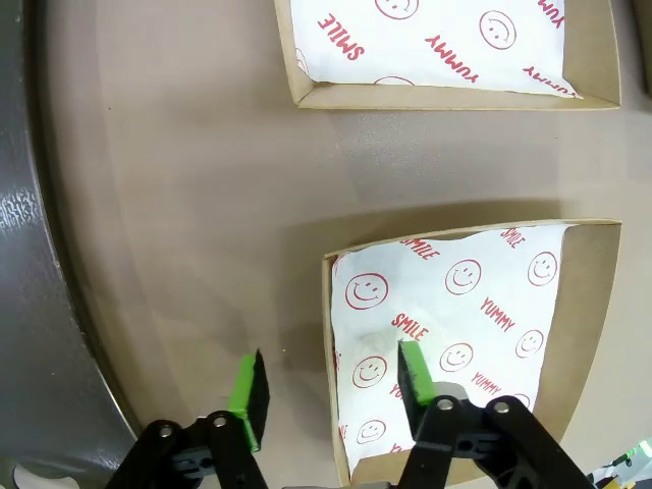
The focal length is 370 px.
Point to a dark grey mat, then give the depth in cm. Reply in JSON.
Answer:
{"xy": [31, 256], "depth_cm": 13.7}

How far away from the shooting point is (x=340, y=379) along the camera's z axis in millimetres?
171

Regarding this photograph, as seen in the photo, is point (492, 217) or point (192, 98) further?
point (492, 217)

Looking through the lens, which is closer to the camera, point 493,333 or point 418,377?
point 418,377

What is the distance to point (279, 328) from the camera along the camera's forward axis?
161 mm

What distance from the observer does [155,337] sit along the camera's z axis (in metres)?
0.158

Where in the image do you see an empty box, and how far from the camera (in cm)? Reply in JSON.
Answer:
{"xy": [469, 307], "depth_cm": 16.5}

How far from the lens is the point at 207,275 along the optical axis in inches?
5.92

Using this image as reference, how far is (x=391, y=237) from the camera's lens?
15.1 centimetres

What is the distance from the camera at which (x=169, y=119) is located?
12.9cm

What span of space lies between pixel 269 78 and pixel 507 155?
0.104 metres

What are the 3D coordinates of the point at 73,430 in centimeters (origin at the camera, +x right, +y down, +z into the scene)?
(-15.9, 11.4, 17.4)

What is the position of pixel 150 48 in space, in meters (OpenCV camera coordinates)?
(-0.069, -0.079, 0.119)

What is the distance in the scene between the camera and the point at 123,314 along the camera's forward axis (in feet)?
0.503

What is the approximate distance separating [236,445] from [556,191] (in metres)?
0.167

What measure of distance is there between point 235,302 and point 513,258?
129 mm

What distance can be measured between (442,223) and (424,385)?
6.9 cm

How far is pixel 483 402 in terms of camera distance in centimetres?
18.8

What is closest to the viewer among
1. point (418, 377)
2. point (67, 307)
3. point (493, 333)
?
point (418, 377)
